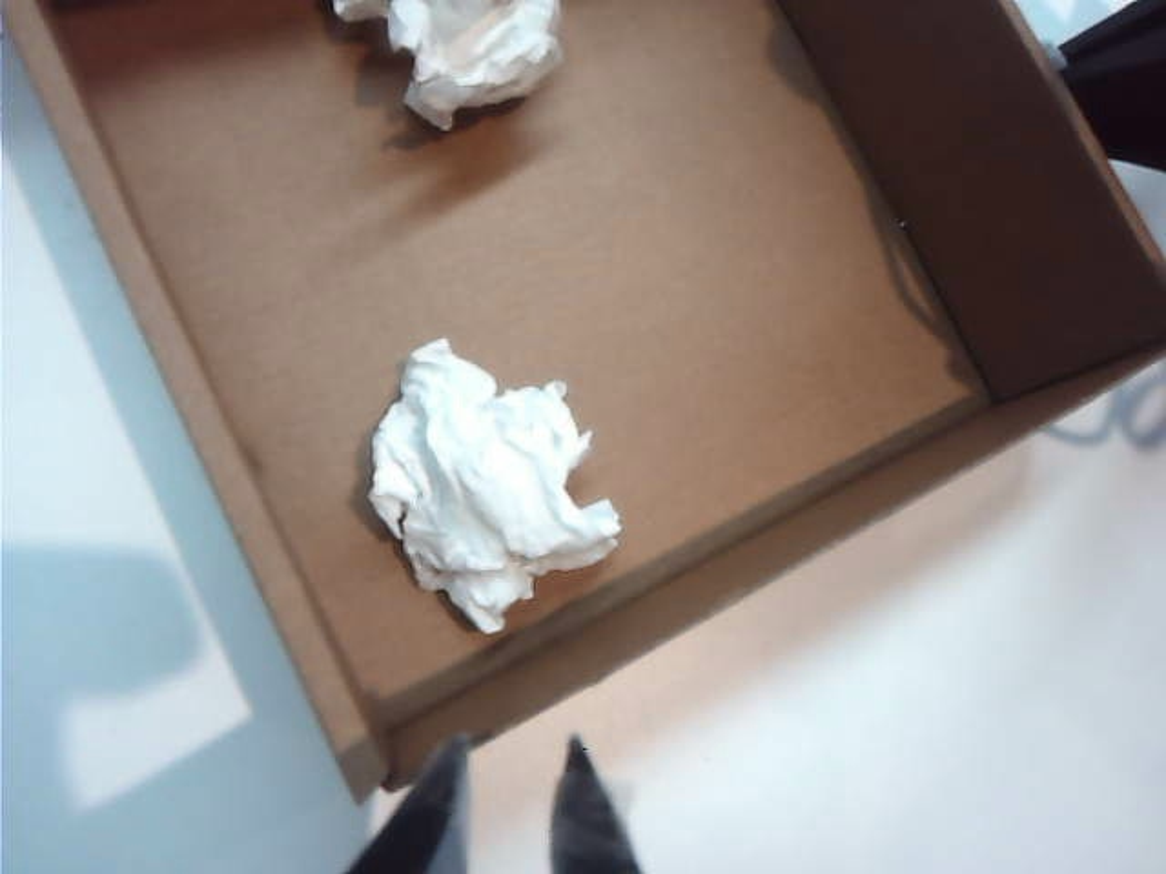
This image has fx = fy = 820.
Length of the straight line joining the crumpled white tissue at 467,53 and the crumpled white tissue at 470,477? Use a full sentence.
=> The vector from the crumpled white tissue at 467,53 to the crumpled white tissue at 470,477 has a length of 10.1 cm.
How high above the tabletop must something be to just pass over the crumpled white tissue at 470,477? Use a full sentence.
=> The top of the crumpled white tissue at 470,477 is 3.3 cm above the tabletop.
